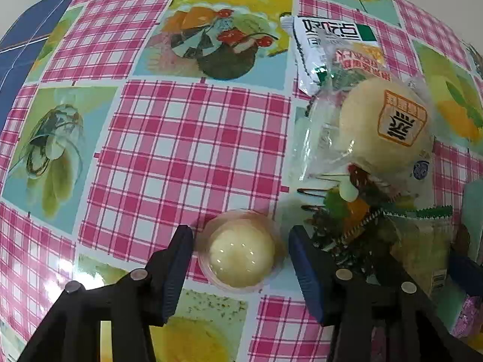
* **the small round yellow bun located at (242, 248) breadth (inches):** 1.1
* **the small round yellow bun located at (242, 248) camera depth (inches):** 3.6
